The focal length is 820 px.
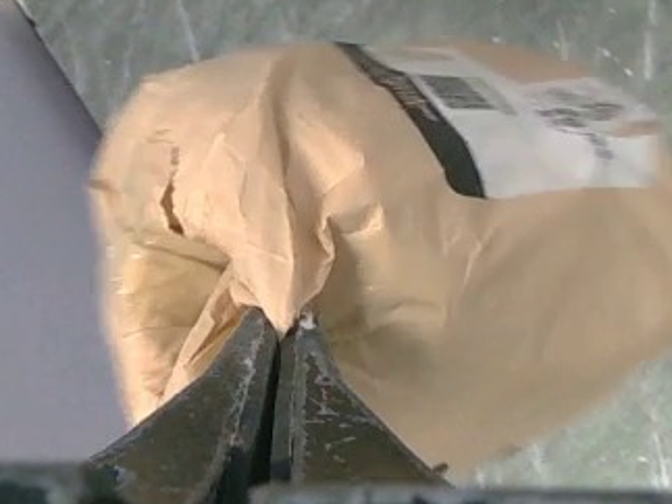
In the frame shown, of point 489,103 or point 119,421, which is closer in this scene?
point 489,103

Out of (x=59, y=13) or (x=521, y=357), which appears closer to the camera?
(x=521, y=357)

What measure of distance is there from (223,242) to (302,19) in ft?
1.31

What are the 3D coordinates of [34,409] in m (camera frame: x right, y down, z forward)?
(-0.163, 0.085, 0.437)

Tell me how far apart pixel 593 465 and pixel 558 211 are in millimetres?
349

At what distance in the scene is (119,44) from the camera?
57.3 cm

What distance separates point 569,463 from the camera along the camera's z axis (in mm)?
483

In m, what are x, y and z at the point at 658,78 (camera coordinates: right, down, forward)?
(0.171, -0.092, 0.433)

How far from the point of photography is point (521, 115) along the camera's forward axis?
7.37 inches

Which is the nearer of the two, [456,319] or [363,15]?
[456,319]

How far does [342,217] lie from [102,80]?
1.585 feet

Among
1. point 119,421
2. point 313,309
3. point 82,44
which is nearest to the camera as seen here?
point 313,309

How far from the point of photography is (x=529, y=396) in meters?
0.18

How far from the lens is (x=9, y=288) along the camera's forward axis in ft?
1.55

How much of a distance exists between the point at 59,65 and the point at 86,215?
0.417ft

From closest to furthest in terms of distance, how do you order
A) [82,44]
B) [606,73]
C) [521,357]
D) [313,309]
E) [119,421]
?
[313,309] → [521,357] → [606,73] → [119,421] → [82,44]

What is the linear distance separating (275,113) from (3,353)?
349mm

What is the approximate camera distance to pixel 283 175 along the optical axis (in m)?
0.14

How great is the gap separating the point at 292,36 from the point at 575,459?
1.018ft

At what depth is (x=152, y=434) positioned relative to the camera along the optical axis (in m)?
0.09

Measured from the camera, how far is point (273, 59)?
0.16 metres

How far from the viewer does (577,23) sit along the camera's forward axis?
446 millimetres

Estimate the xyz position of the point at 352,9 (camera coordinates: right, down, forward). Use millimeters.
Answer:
(10, -149, 497)
